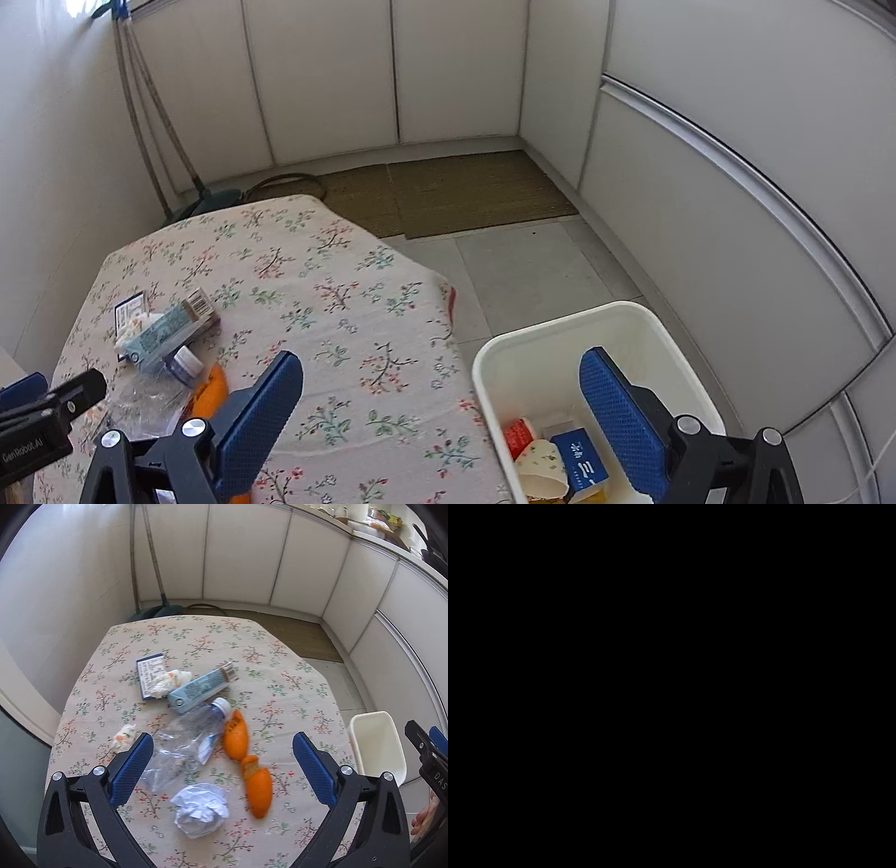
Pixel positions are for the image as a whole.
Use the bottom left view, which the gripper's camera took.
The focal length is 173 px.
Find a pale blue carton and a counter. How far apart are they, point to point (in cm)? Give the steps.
Pale blue carton: pixel (200, 690), depth ≈ 26.8 cm
Counter: pixel (280, 678), depth ≈ 36.9 cm
Gap across the image ≈ 16.3 cm
Depth gap = 36.9 − 26.8 = 10.1 cm
Total distance = √(gap across the image² + depth gap²) = √(16.3² + 10.1²) = 19.2 cm
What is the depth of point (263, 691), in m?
0.340
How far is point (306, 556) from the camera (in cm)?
67.5
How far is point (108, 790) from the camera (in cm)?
5.4
